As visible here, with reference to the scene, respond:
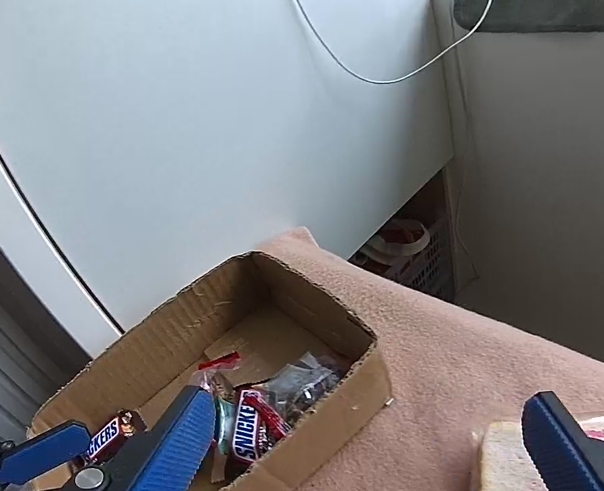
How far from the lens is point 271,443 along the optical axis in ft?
0.789

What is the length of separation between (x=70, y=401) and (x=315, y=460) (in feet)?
0.700

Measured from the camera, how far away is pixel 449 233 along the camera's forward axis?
0.846 meters

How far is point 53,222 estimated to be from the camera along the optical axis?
0.314m

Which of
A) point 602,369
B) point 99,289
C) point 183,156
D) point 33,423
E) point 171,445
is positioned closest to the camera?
point 171,445

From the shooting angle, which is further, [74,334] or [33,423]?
[74,334]

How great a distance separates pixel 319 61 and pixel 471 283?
2.143ft

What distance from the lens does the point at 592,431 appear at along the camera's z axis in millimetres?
169

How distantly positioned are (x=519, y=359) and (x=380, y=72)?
43.7cm

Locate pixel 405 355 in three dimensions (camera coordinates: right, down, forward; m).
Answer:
(0.076, 0.081, 0.294)

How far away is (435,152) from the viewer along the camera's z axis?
0.696 meters

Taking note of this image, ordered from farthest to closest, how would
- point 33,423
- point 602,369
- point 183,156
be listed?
point 183,156 → point 33,423 → point 602,369

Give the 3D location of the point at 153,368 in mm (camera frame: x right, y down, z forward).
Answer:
(-131, 102, 333)

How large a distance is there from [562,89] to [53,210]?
65.2 centimetres

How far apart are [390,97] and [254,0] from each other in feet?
0.870

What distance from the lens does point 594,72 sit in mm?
443

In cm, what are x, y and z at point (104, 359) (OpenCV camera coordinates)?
(-16.6, 9.0, 30.9)

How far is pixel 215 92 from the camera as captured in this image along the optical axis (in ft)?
1.290

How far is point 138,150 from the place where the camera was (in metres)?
0.356

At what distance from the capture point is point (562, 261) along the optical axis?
67.3 centimetres

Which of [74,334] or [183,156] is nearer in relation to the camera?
[74,334]

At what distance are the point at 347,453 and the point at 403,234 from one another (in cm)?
58.9

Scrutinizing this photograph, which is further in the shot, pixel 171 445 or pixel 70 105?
pixel 70 105
